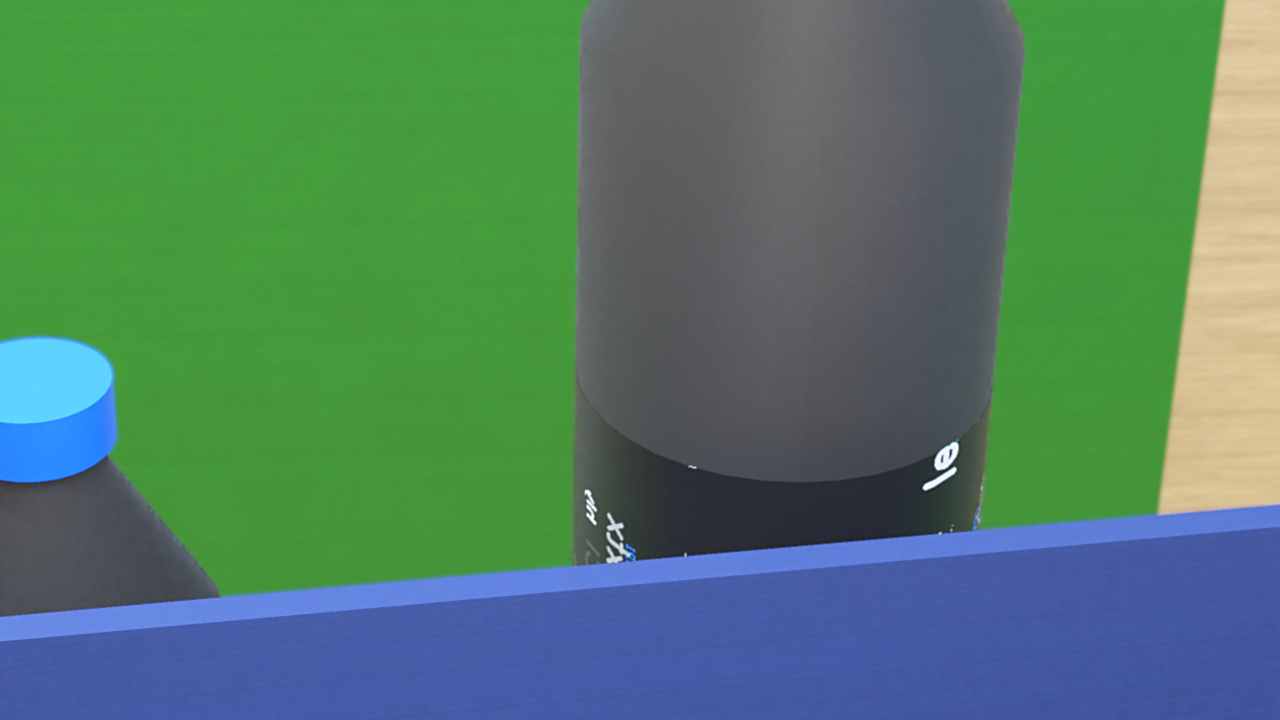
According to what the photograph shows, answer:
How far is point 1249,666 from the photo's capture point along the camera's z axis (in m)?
0.608

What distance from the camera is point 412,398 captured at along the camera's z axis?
186.4 centimetres

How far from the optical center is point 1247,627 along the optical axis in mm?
603

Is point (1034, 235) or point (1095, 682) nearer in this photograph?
point (1095, 682)

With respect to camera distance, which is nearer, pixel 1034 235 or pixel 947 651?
pixel 947 651

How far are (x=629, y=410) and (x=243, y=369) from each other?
1.232m

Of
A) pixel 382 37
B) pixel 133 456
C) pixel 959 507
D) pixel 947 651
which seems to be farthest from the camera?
pixel 133 456

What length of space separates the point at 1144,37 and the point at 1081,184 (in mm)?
97

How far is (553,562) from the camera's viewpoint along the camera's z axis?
1.934 metres

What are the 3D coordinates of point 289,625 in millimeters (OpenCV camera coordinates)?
(-62, 47, 561)

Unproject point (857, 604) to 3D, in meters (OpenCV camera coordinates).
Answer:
(0.040, 0.045, 0.582)

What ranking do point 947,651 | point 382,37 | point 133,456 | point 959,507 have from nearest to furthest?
point 947,651
point 959,507
point 382,37
point 133,456

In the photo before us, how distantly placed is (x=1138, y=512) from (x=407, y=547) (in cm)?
45.1

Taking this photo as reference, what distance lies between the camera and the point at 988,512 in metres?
1.939

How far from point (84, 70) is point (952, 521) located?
45.72 inches

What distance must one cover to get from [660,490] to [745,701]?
6.3 centimetres

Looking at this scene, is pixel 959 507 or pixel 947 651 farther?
pixel 959 507

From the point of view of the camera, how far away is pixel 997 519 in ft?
6.372

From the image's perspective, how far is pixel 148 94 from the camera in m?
1.747

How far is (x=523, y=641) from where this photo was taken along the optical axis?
1.879ft

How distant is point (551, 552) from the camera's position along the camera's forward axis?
1930mm

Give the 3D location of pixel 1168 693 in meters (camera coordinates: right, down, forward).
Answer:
(0.102, 0.064, 0.608)

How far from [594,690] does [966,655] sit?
71mm
